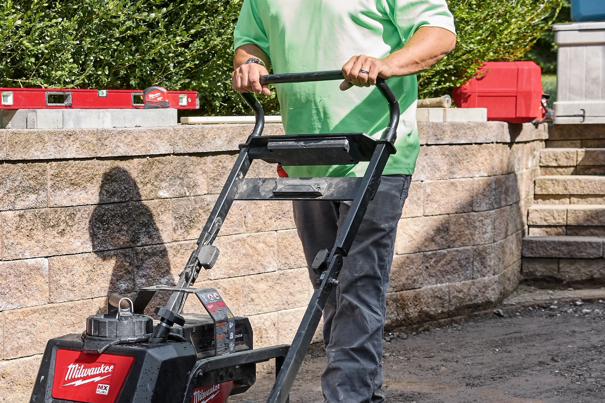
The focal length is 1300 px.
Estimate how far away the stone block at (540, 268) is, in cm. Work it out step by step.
Endpoints: (522, 277), (564, 279)
Actual size ~ 31.3 cm
Size in pixels = sqrt((564 - 522)**2 + (279 - 277)**2) = 42 px
Depth = focal length * actual size / size in pixels = 1300 * 31.3 / 42 = 968.8 cm
